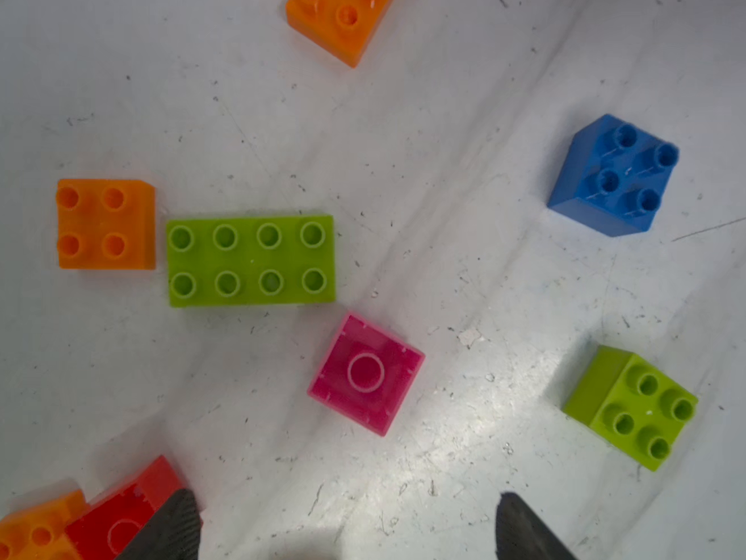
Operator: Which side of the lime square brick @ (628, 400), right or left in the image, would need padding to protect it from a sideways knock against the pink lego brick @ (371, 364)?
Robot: left
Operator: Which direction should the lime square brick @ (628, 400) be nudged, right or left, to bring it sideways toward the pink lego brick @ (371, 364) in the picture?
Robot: left
